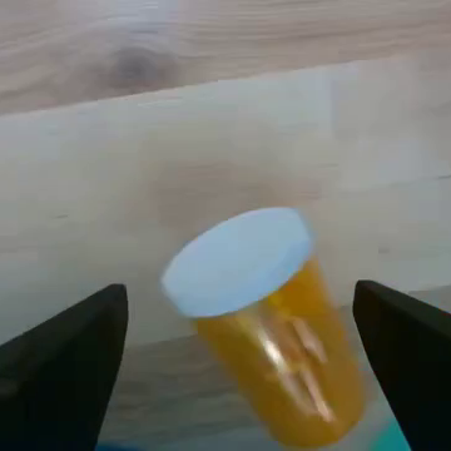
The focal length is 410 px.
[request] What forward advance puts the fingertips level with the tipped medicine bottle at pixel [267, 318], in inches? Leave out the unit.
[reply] 0.3
